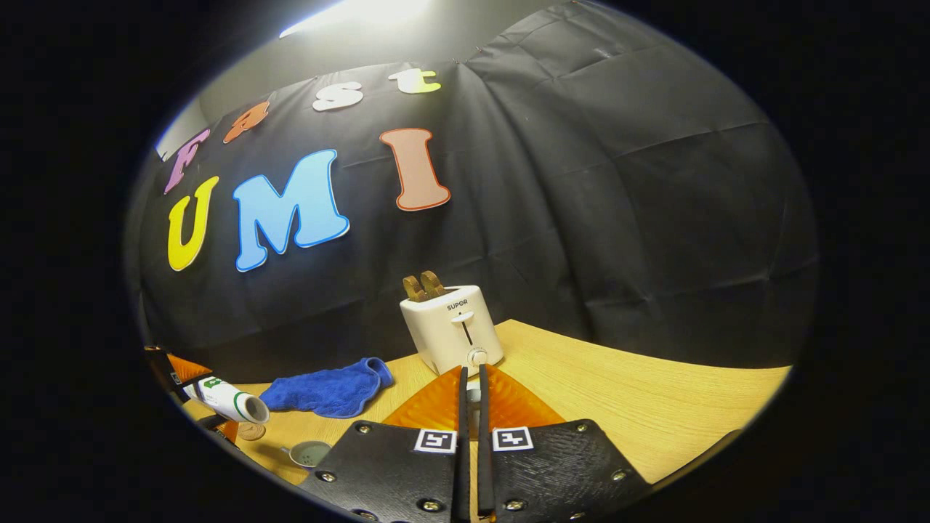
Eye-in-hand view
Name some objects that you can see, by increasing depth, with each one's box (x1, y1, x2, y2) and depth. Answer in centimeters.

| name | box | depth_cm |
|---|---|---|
| blue cloth | [259, 357, 394, 418] | 34.2 |
| white toaster | [400, 285, 504, 377] | 35.2 |
| blue letter M | [232, 150, 349, 272] | 49.6 |

